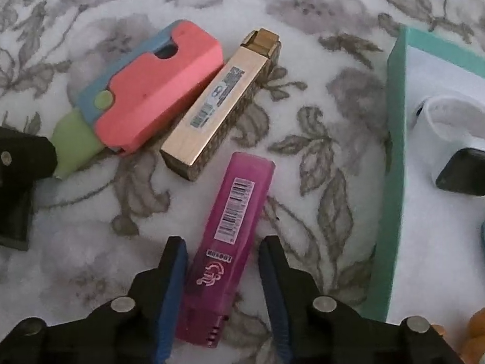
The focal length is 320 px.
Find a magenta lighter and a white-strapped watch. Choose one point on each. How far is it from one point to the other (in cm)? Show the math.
Magenta lighter: pixel (221, 258), depth ≈ 11.5 cm
White-strapped watch: pixel (468, 147), depth ≈ 10.1 cm
Difference across the image ≈ 11.2 cm
Depth difference = 11.5 − 10.1 = 1.4 cm
Straight-line distance = √(difference across the image² + depth difference²) = √(11.2² + 1.4²) = 11.3 cm
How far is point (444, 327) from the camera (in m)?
0.102
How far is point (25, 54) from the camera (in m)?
0.176
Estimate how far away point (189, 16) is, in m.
0.178
